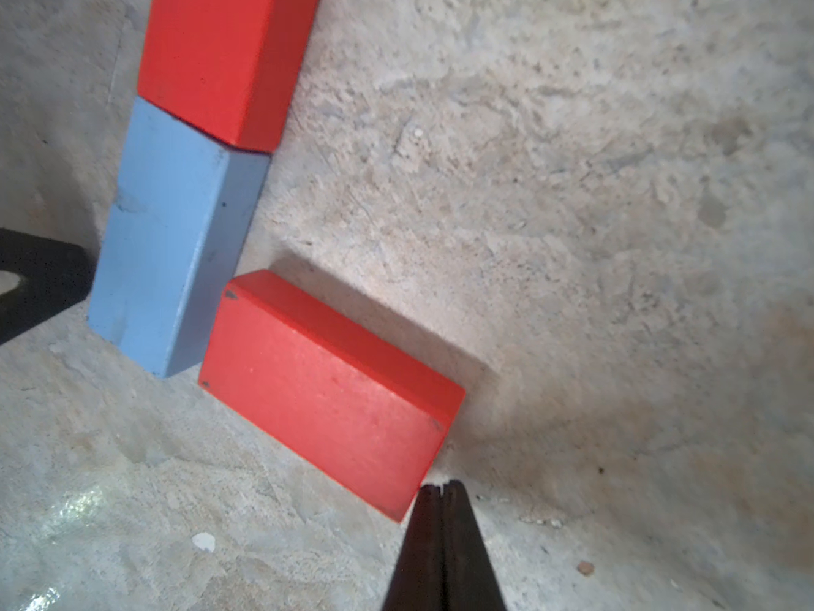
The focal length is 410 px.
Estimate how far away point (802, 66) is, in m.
0.072
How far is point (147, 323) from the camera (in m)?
0.106
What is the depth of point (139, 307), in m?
0.106
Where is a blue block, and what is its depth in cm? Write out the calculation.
Pixel: (165, 250)
Edge pixels: (129, 358), (202, 133)
Size in pixels = √((202 − 129)² + (358 − 133)²) = 237 px
True size ≈ 6.1 cm
Depth = focal length × true size ÷ size in pixels = 410 × 6.1 ÷ 237 = 10.6 cm
